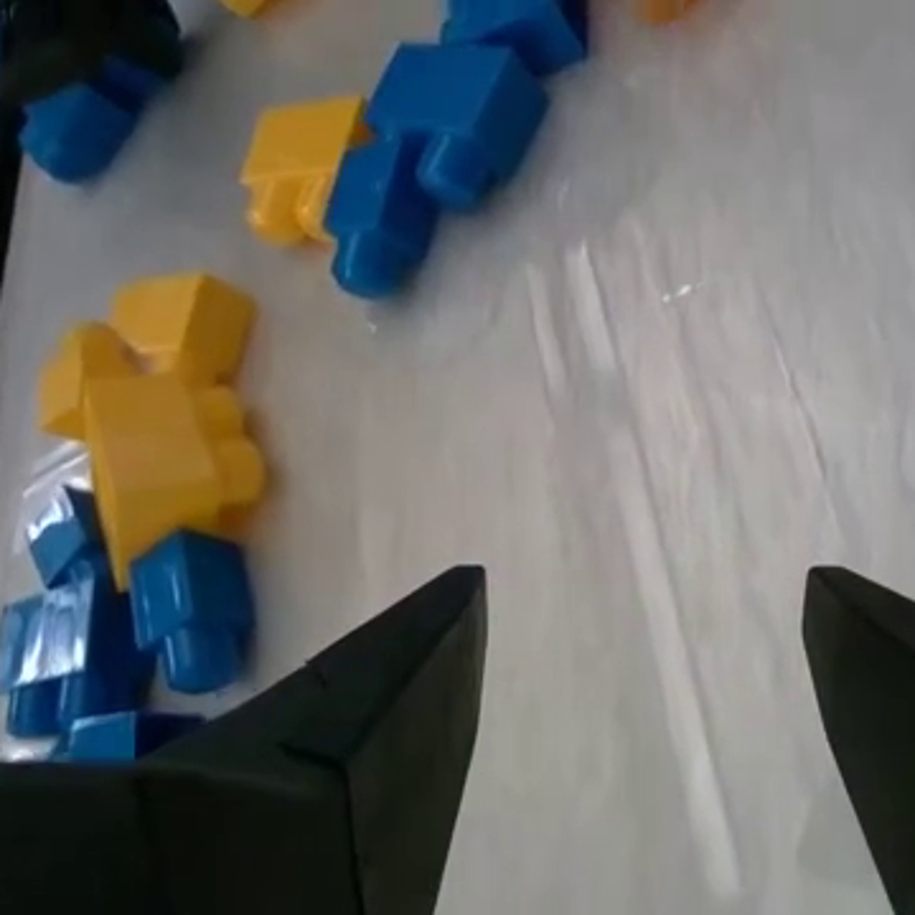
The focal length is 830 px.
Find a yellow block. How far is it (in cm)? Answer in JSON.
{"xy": [306, 135], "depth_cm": 35.7}
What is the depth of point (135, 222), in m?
0.46
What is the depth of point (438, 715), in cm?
8.0
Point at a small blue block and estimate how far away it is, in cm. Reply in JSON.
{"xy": [379, 219], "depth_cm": 32.0}
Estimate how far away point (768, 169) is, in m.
0.28
